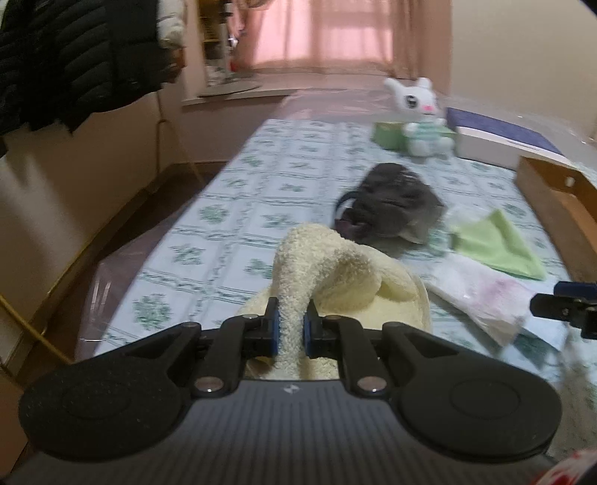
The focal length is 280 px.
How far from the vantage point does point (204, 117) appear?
1462 millimetres

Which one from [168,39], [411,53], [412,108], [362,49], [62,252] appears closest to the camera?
[412,108]

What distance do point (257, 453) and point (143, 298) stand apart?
0.935 feet

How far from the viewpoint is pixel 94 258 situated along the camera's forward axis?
1082 mm

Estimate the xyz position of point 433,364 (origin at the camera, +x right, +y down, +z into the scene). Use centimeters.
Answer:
(3.8, 3.4, 6.2)

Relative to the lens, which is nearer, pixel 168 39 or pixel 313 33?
pixel 168 39

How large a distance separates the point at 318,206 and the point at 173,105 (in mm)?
1457

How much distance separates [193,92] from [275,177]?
1.375 m

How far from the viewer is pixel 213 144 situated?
1563mm

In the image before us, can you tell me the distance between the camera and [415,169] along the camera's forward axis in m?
0.486

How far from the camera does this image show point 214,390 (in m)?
0.057

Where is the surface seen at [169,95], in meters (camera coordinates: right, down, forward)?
(-0.704, -0.818, 1.356)

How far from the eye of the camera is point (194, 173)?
164.9cm

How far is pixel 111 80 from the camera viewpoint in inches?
21.15

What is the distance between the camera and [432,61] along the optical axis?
4.258ft

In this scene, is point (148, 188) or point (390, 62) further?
point (390, 62)

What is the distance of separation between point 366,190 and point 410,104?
290 millimetres
